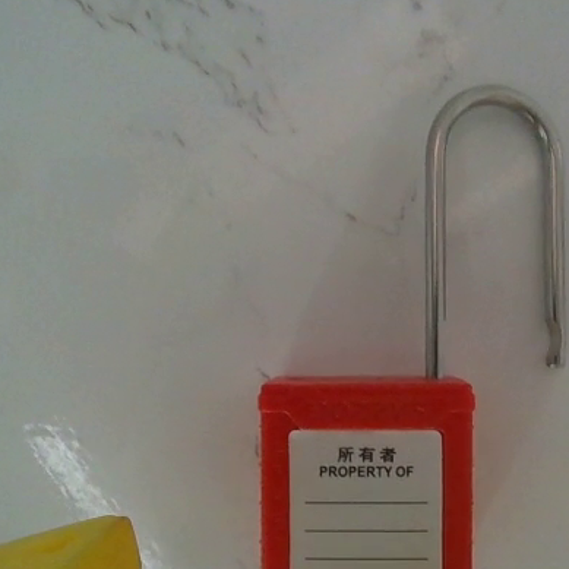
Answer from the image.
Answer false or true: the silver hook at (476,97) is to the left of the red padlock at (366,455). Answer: False
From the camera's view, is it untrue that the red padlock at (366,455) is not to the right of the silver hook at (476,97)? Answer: No
